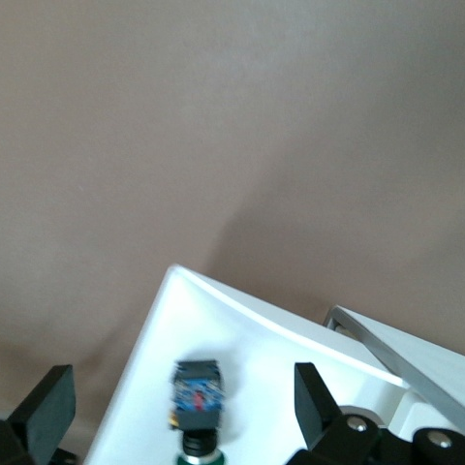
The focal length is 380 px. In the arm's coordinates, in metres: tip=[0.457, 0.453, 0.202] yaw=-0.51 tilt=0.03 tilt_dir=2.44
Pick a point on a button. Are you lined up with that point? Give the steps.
Button: at (198, 391)
Spot straight below the gripper: (202, 271)
Error right in the image ≈ 0.000 m
Error up in the image ≈ -0.072 m
Image right, in the arm's axes = (cos(yaw), sin(yaw)) = (cos(-0.51), sin(-0.51)) = (0.873, -0.488)
Image up, in the arm's axes = (-sin(yaw), cos(yaw)) = (0.488, 0.873)
Move = error right × image right + error up × image up = 0.000 × (0.873, -0.488) + (-0.072) × (0.488, 0.873) = (-0.035, -0.063) m
Goal = tip + move = (0.457, 0.453) + (-0.035, -0.063) = (0.422, 0.390) m
Distance to move = √((-0.035)² + (-0.063)²) = 0.072 m
Lined up (within 0.02 m)? 0.072 ≥ 0.02, so no
